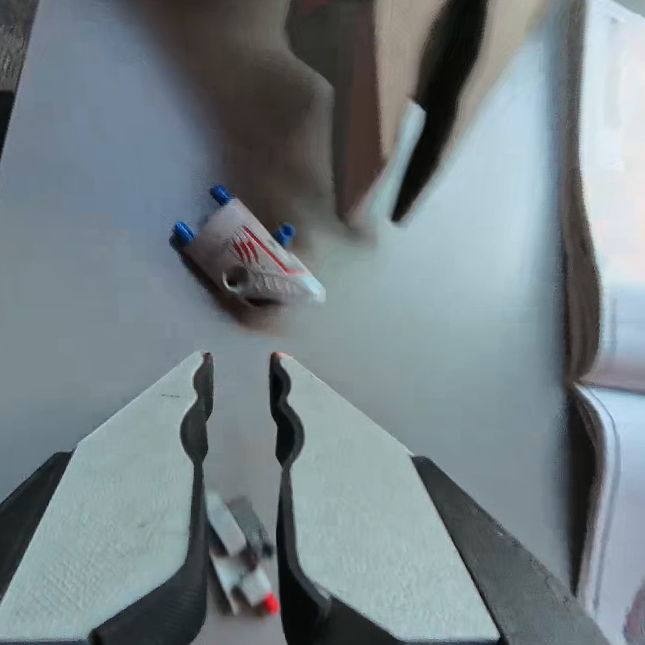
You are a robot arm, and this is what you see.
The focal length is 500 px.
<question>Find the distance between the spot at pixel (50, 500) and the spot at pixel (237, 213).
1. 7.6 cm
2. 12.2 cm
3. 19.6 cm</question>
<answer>2.</answer>
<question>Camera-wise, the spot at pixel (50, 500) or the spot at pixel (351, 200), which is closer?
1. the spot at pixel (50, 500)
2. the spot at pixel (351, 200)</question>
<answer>1.</answer>
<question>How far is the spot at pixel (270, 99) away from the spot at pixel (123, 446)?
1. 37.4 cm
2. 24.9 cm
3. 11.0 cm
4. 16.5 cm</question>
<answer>4.</answer>
